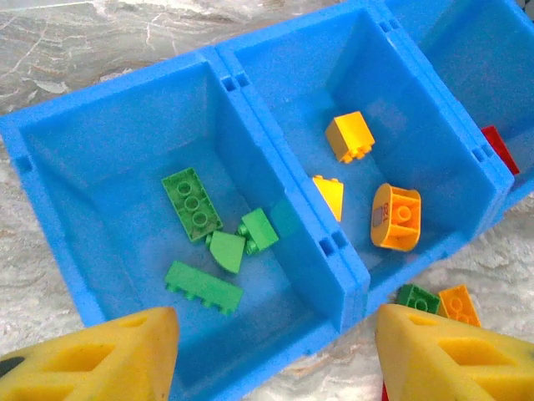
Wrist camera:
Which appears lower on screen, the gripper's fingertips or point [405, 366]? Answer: point [405, 366]
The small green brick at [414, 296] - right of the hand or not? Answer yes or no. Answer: yes
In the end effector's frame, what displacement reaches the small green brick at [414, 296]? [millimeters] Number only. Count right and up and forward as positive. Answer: (138, -152, 182)
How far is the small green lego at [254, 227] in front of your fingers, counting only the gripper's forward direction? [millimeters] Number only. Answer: 168
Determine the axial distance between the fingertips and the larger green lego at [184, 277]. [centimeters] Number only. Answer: 14.5
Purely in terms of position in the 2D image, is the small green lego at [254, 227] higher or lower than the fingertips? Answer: higher
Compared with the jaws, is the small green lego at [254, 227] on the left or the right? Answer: left
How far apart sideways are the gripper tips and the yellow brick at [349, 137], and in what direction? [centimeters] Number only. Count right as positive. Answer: 7.6
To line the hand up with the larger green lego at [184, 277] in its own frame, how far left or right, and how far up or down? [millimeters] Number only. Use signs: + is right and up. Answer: (-74, -100)
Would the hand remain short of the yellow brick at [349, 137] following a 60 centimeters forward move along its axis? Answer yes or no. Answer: no
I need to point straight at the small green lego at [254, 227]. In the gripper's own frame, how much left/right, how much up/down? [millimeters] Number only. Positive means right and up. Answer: (-17, -66)
